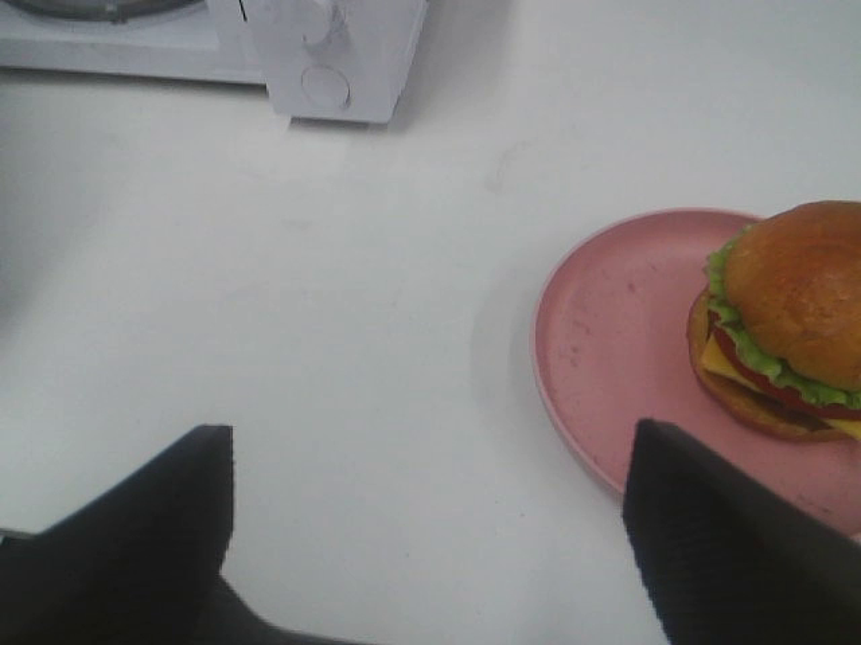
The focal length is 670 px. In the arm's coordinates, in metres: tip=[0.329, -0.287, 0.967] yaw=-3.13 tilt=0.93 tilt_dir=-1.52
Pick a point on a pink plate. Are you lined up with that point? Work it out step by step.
Pink plate: pixel (611, 316)
Where the gripper would land if it went straight down: (445, 630)
Error right in the picture ≈ 0.104 m
Error up in the picture ≈ 0.171 m
Picture right, in the arm's axes = (cos(yaw), sin(yaw)) = (cos(-3.13), sin(-3.13)) = (-1.000, -0.012)
Picture up, in the arm's axes = (-sin(yaw), cos(yaw)) = (0.012, -1.000)
Move = error right * picture right + error up * picture up = 0.104 * (-1.000, -0.012) + 0.171 * (0.012, -1.000) = (-0.102, -0.172) m
Target = tip + move = (0.329, -0.287) + (-0.102, -0.172) = (0.227, -0.459) m
Length of the move = sqrt((-0.102)^2 + (-0.172)^2) = 0.200 m
Lined up (within 0.02 m)? 0.200 >= 0.02, so no
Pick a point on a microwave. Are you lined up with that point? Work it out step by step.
Microwave: pixel (330, 59)
Where the gripper would land if it went straight down: (445, 630)
Error right in the picture ≈ -0.074 m
Error up in the picture ≈ 0.354 m
Picture right, in the arm's axes = (cos(yaw), sin(yaw)) = (cos(-3.13), sin(-3.13)) = (-1.000, -0.012)
Picture up, in the arm's axes = (-sin(yaw), cos(yaw)) = (0.012, -1.000)
Move = error right * picture right + error up * picture up = -0.074 * (-1.000, -0.012) + 0.354 * (0.012, -1.000) = (0.078, -0.353) m
Target = tip + move = (0.329, -0.287) + (0.078, -0.353) = (0.407, -0.640) m
Length of the move = sqrt(0.078^2 + (-0.353)^2) = 0.362 m
Lined up (within 0.02 m)? 0.362 >= 0.02, so no
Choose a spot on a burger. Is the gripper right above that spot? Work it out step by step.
Burger: pixel (775, 316)
Where the gripper would land if it went straight down: (445, 630)
Error right in the picture ≈ 0.150 m
Error up in the picture ≈ 0.116 m
Picture right, in the arm's axes = (cos(yaw), sin(yaw)) = (cos(-3.13), sin(-3.13)) = (-1.000, -0.012)
Picture up, in the arm's axes = (-sin(yaw), cos(yaw)) = (0.012, -1.000)
Move = error right * picture right + error up * picture up = 0.150 * (-1.000, -0.012) + 0.116 * (0.012, -1.000) = (-0.149, -0.118) m
Target = tip + move = (0.329, -0.287) + (-0.149, -0.118) = (0.180, -0.405) m
Length of the move = sqrt((-0.149)^2 + (-0.118)^2) = 0.190 m
Lined up (within 0.02 m)? 0.190 >= 0.02, so no
